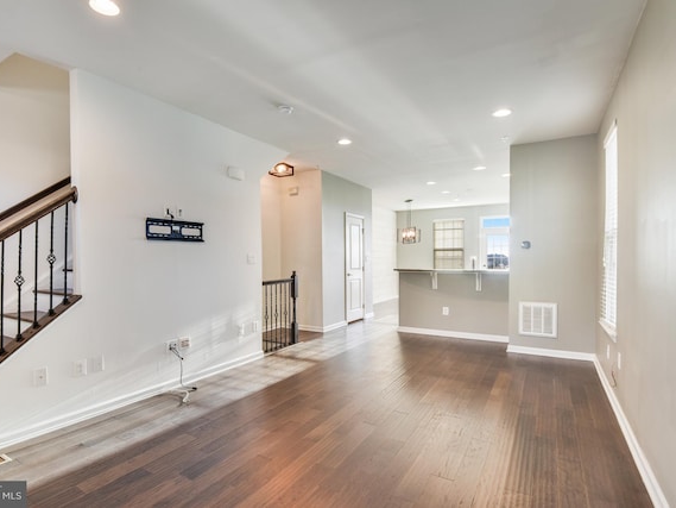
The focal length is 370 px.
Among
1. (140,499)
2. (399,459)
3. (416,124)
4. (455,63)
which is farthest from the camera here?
(416,124)

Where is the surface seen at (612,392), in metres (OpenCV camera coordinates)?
(2.37, 1.19, 3.34)

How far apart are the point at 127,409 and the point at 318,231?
155 inches

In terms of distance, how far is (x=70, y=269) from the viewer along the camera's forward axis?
135 inches

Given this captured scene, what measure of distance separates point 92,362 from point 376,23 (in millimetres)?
3253

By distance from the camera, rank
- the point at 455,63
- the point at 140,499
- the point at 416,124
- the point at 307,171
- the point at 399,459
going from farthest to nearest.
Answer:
1. the point at 307,171
2. the point at 416,124
3. the point at 455,63
4. the point at 399,459
5. the point at 140,499

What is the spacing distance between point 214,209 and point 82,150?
1.38 meters

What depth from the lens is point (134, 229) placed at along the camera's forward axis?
327 centimetres

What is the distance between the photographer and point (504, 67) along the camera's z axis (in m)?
2.95

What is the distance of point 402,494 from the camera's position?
2015 mm

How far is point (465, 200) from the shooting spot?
1040 cm

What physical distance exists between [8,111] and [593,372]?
6257 millimetres

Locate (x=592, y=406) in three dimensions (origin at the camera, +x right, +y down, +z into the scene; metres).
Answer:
(2.15, 1.29, 3.26)

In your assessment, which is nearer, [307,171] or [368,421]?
[368,421]

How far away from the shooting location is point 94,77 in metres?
2.96

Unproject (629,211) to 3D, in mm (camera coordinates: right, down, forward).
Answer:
(2030, -300, 2701)

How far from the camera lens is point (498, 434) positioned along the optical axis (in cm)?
272

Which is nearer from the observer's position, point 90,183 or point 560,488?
point 560,488

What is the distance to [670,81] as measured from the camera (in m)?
1.85

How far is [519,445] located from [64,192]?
12.4 feet

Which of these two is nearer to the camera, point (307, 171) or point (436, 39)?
point (436, 39)

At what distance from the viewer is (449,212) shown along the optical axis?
39.6 feet

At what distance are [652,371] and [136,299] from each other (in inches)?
146
